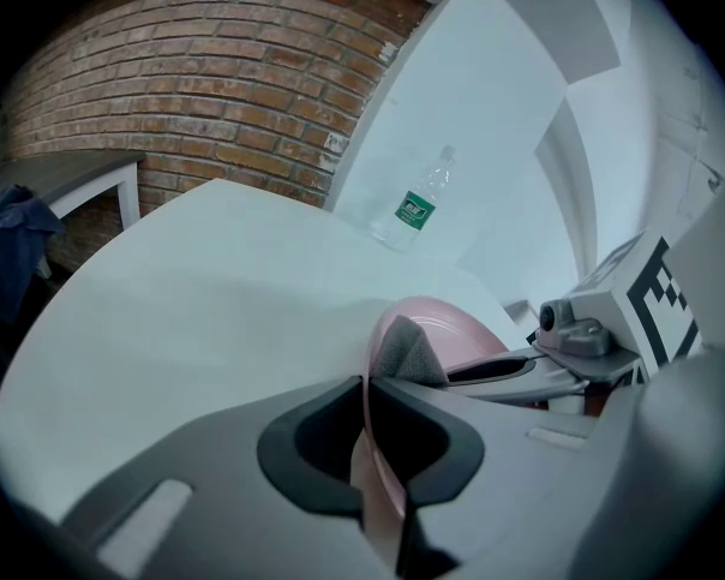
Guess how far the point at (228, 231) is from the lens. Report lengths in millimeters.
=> 188 mm.
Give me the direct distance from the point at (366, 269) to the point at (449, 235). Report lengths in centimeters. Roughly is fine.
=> 34 cm.
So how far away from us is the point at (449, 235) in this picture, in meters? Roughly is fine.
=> 0.48 m.
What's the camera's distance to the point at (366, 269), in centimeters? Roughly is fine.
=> 27 cm.
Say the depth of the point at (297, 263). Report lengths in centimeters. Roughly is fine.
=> 21 cm.
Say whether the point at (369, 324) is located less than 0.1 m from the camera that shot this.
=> Nope.
